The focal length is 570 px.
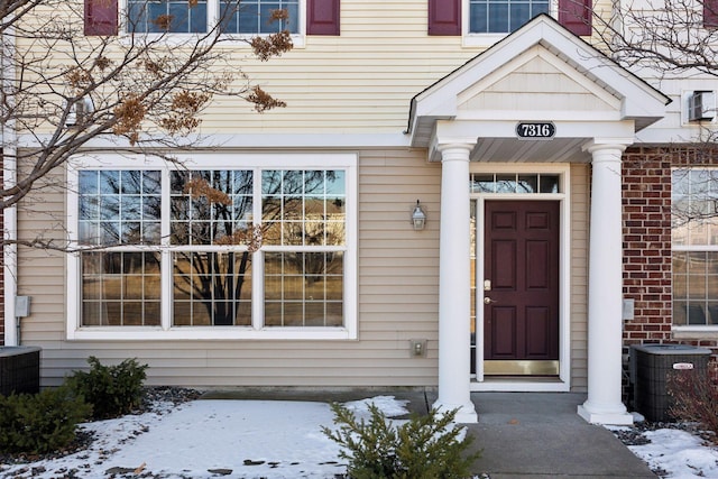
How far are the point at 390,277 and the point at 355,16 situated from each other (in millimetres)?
3027

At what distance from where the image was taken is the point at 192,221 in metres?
6.55

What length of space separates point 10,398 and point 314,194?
3.52 m

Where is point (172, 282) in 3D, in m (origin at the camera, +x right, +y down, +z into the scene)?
(-2.16, 0.49, 6.55)

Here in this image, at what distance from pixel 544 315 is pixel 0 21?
19.5ft

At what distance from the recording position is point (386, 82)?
6496 mm

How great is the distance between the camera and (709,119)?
6.22 metres

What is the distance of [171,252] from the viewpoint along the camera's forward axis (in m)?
6.54

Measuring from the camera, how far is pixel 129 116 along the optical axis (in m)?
3.55

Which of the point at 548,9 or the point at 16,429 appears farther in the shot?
the point at 548,9

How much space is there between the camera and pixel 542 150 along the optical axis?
5840mm

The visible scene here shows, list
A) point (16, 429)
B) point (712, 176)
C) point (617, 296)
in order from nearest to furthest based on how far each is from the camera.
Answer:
point (16, 429), point (617, 296), point (712, 176)

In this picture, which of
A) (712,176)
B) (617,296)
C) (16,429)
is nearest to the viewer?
(16,429)

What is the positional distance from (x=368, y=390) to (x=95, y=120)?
13.3 ft

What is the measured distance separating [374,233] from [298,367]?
1.76 metres

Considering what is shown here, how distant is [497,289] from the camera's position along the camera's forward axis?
21.5 ft

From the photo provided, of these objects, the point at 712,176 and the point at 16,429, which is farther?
the point at 712,176

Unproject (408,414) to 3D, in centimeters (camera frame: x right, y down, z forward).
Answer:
(49, 172, 555)

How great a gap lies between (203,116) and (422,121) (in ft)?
8.69

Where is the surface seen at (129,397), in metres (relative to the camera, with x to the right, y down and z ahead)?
(-2.26, 1.55, 5.57)

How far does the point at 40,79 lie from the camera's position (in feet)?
20.9

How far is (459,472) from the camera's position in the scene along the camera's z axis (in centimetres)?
341
